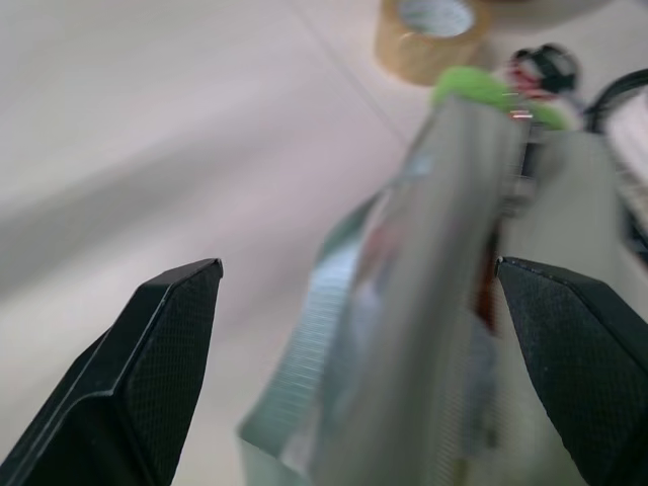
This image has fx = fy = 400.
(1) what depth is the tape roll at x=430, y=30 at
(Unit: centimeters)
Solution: Depth: 39.3 cm.
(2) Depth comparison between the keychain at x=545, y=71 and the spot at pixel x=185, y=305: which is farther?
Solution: the keychain at x=545, y=71
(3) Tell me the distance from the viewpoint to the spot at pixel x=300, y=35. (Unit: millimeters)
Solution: It's about 405 mm away.
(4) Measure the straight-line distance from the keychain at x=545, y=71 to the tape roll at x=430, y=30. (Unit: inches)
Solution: Somewhere around 4.8 in.
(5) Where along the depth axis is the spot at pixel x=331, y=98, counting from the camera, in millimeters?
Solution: Close to 365 mm.
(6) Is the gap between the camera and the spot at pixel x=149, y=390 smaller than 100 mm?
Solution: yes
